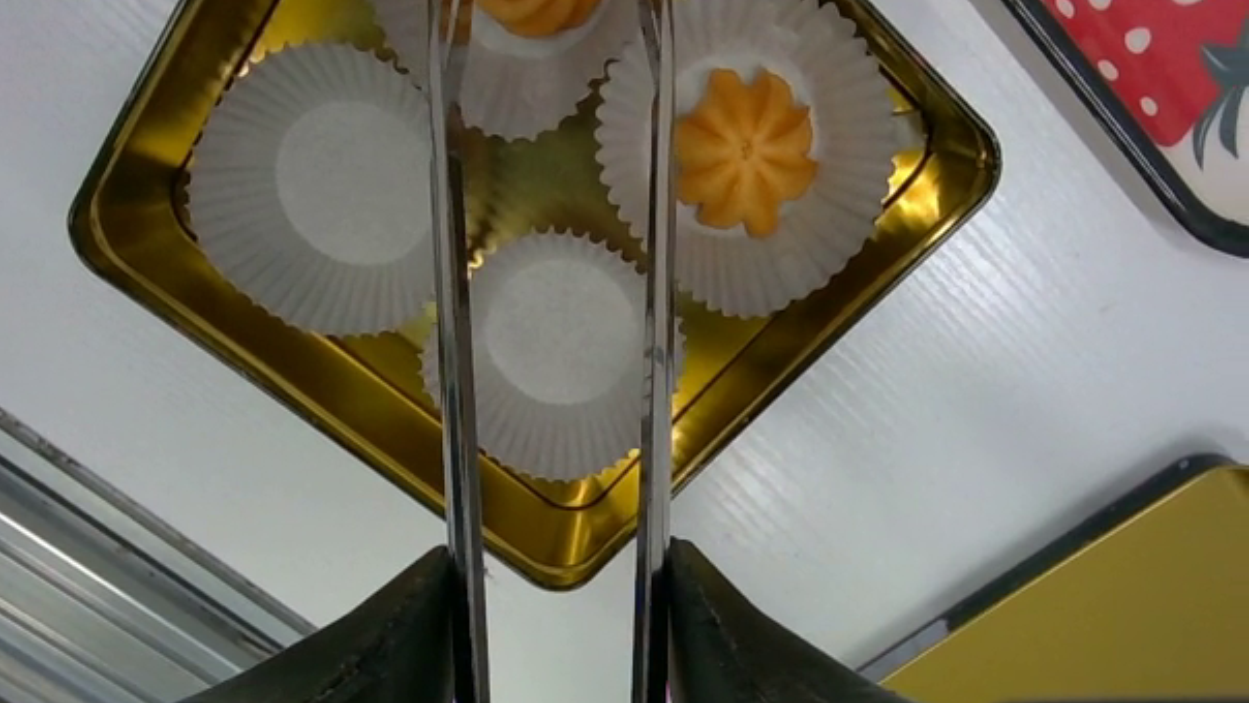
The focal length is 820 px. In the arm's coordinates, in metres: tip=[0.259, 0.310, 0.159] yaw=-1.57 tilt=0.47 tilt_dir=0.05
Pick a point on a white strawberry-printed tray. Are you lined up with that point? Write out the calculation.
White strawberry-printed tray: pixel (1146, 29)
Where the gripper would land: (584, 374)
Gap right in the image ≈ 0.152 m
Gap up in the image ≈ 0.094 m
Image right, in the arm's axes = (cos(yaw), sin(yaw)) = (cos(-1.57), sin(-1.57)) = (0.001, -1.000)
Image up, in the arm's axes = (-sin(yaw), cos(yaw)) = (1.000, 0.001)
Move = gap right * image right + gap up * image up = 0.152 * (0.001, -1.000) + 0.094 * (1.000, 0.001) = (0.094, -0.152) m
New position = tip + move = (0.259, 0.310) + (0.094, -0.152) = (0.353, 0.158) m
Length of the move = sqrt(0.094^2 + (-0.152)^2) = 0.179 m
Lined up (within 0.02 m)? 0.179 >= 0.02, so no
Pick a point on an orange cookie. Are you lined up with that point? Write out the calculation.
Orange cookie: pixel (745, 139)
Where the gripper would land: (584, 374)
Gap right in the image ≈ 0.045 m
Gap up in the image ≈ 0.068 m
Image right, in the arm's axes = (cos(yaw), sin(yaw)) = (cos(-1.57), sin(-1.57)) = (0.001, -1.000)
Image up, in the arm's axes = (-sin(yaw), cos(yaw)) = (1.000, 0.001)
Move = gap right * image right + gap up * image up = 0.045 * (0.001, -1.000) + 0.068 * (1.000, 0.001) = (0.068, -0.045) m
New position = tip + move = (0.259, 0.310) + (0.068, -0.045) = (0.327, 0.265) m
Length of the move = sqrt(0.068^2 + (-0.045)^2) = 0.082 m
Lined up (within 0.02 m)? 0.082 >= 0.02, so no
